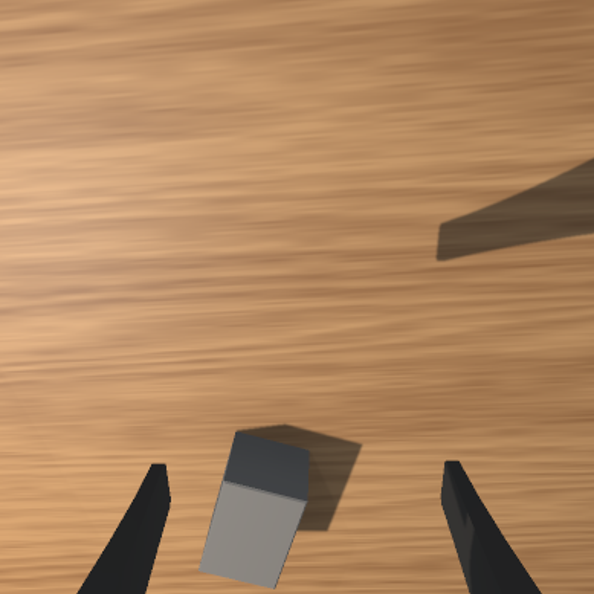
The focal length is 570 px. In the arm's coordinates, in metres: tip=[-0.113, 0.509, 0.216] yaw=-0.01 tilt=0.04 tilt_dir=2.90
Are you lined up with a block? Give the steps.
Block: at (257, 510)
Going straight down, the gripper lands at: (312, 303)
Error right in the picture: about -0.027 m
Error up in the picture: about -0.094 m
Picture right, in the arm's axes = (cos(yaw), sin(yaw)) = (cos(-0.01), sin(-0.01)) = (1.000, -0.010)
Picture up, in the arm's axes = (-sin(yaw), cos(yaw)) = (0.010, 1.000)
Move = error right * picture right + error up * picture up = -0.027 * (1.000, -0.010) + (-0.094) * (0.010, 1.000) = (-0.028, -0.094) m
Target = tip + move = (-0.113, 0.509) + (-0.028, -0.094) = (-0.141, 0.415) m
Length of the move = sqrt((-0.028)^2 + (-0.094)^2) = 0.098 m
Lined up (within 0.02 m)? 0.098 >= 0.02, so no
